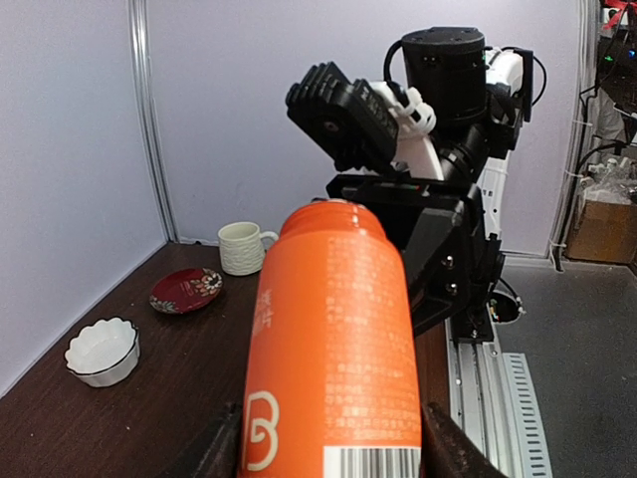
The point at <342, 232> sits 0.104 m from the camera.
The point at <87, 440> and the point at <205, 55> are 0.793 m apart.
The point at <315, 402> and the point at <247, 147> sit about 0.757 m from each other.
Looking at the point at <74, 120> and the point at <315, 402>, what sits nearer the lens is the point at <315, 402>.
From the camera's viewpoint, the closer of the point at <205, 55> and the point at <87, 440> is the point at <87, 440>.
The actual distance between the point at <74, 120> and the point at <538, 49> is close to 0.972 m.
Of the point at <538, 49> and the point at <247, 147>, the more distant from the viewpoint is the point at <247, 147>.
